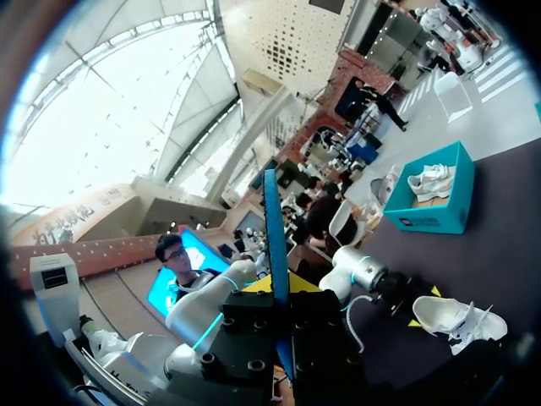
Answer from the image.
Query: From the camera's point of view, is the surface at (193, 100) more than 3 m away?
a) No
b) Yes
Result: b
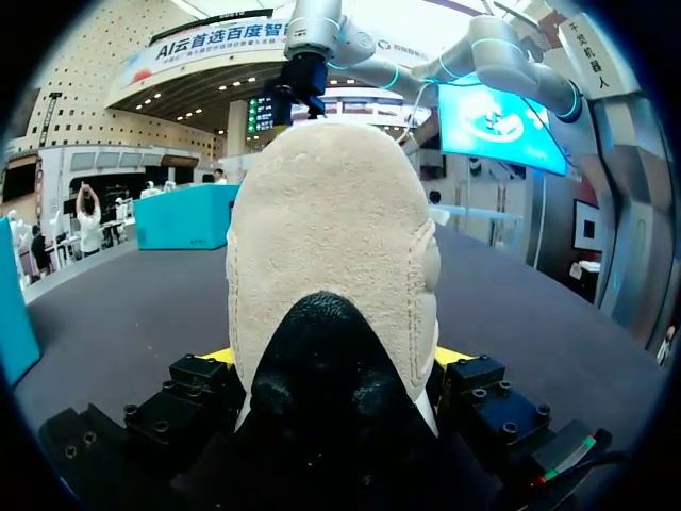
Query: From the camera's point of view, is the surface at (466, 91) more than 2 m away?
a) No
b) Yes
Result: a
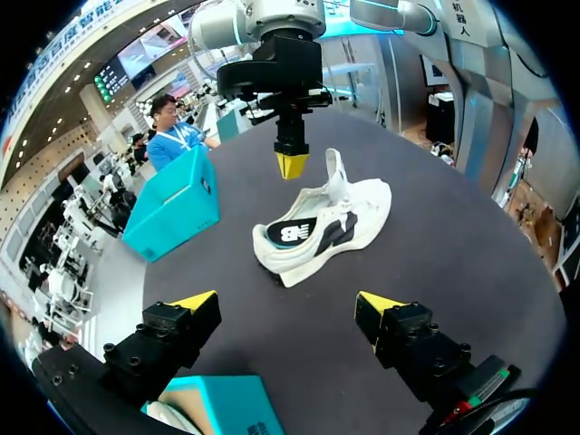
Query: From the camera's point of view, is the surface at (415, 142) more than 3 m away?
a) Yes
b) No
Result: b
